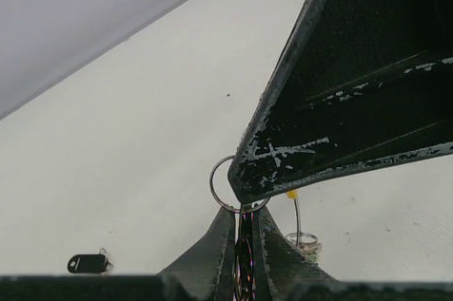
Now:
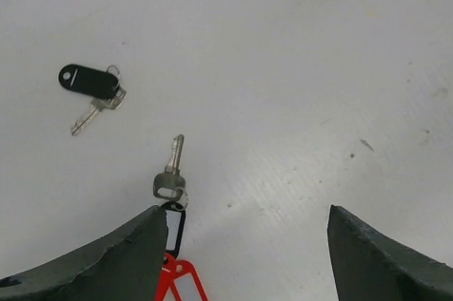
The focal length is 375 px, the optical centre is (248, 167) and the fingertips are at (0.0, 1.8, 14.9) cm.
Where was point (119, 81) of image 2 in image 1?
[107, 258]
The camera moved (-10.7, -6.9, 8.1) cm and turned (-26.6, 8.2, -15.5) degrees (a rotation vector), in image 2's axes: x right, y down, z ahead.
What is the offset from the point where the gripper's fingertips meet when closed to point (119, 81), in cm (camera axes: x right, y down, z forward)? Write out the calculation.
Match in image 1: (107, 258)
Lens distortion: small
Without the rotation = (107, 258) rotated by (26.6, -8.2, 15.5) degrees = (41, 29)
Disparity in x = 41 - 119 = -78 px
Pixels from centre = 41 - 248 = -207 px
Depth = (focal length · move right - pixels from centre · move ahead) / disparity = (375 · (-10.7) - (-207) · 8.1) / (-78) = (-4012.5 - (-1676.7)) / (-78) = -2335.8 / (-78) = 29.9 cm
Right of the camera = (x - centre x) · depth / focal length = (119 - 248) · 29.9 / 375 = -10.3 cm
Down from the camera = (y - centre y) · depth / focal length = (81 - 167) · 29.9 / 375 = -6.9 cm
From the fingertips = (right, down, depth) - fingertips = (-10.3, -6.9, 29.9) - (0.0, 1.8, 14.9) = (-10.3, -8.7, 15.0) cm
Is that point where the fingertips would close? no
